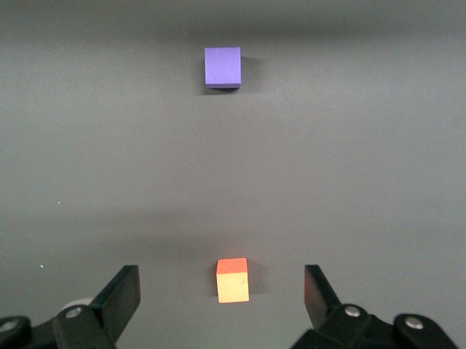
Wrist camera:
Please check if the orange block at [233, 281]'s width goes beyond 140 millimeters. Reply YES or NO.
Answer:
NO.
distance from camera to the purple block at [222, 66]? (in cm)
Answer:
48.9 centimeters.
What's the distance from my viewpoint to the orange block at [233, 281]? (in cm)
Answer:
55.4 centimeters.
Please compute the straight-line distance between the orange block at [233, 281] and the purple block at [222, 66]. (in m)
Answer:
0.404 meters.
